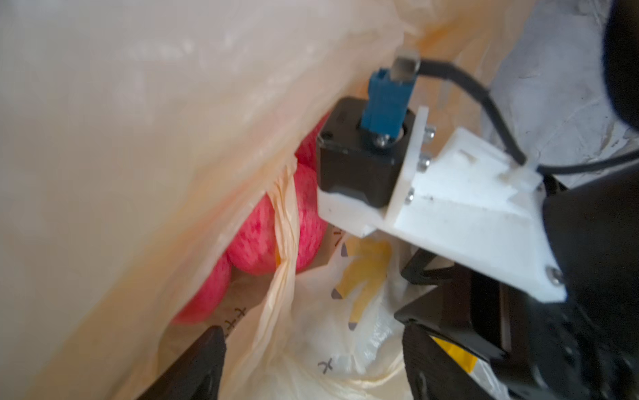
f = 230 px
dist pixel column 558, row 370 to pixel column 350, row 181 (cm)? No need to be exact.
8 cm.
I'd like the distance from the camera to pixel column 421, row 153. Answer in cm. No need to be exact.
8 cm.
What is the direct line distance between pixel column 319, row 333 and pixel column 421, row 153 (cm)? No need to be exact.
13 cm.
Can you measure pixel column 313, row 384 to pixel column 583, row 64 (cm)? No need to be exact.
35 cm.
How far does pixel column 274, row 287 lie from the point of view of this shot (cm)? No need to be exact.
13 cm.
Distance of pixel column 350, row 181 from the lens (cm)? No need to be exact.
8 cm.
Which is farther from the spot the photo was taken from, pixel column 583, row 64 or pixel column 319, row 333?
Pixel column 583, row 64.
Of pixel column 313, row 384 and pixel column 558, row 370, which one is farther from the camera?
Pixel column 313, row 384.
